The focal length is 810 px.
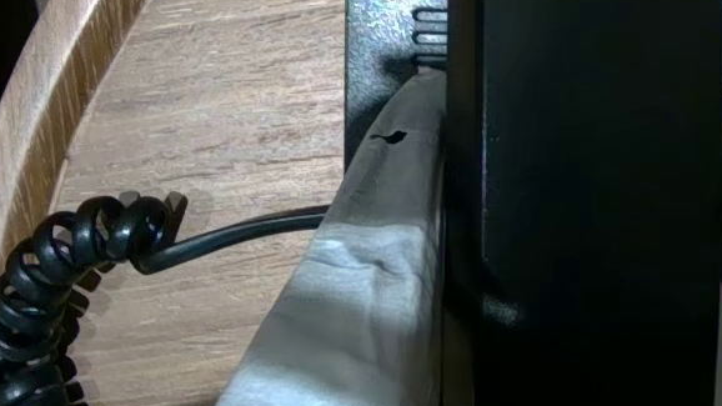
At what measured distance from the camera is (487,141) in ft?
0.297

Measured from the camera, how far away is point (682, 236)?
0.088 meters

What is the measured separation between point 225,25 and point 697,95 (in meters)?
0.141

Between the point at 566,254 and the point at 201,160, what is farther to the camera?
the point at 201,160

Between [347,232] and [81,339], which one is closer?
[347,232]

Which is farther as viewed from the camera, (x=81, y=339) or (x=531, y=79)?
(x=81, y=339)

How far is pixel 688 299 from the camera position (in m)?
0.088

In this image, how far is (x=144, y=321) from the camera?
0.214m

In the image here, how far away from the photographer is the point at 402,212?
8.6 centimetres

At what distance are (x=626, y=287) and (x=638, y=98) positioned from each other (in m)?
0.022

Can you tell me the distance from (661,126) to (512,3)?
22 millimetres

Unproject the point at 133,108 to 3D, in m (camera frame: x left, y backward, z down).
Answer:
(0.055, -0.210, -0.024)

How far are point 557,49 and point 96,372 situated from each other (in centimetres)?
16.5

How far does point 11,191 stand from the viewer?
208 millimetres

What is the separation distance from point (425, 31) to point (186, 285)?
0.093m

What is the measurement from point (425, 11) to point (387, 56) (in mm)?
12

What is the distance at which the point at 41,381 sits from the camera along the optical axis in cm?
20.6

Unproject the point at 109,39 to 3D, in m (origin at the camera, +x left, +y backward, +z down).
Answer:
(0.060, -0.207, -0.040)

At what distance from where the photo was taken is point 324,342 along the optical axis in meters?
0.071

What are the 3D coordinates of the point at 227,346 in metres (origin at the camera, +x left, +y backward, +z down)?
(0.032, -0.212, 0.036)

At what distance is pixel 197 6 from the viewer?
0.205m
